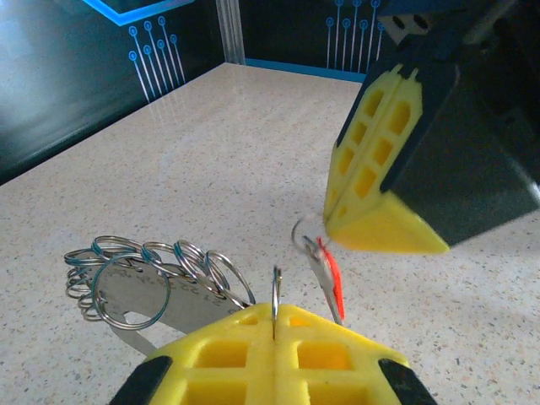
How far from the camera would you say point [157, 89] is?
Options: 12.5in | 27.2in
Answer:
27.2in
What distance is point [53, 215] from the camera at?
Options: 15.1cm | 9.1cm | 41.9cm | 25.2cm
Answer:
41.9cm
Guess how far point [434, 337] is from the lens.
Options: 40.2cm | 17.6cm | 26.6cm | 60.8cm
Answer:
26.6cm
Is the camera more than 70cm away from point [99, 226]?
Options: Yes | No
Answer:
No
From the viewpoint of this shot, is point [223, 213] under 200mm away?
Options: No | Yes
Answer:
No
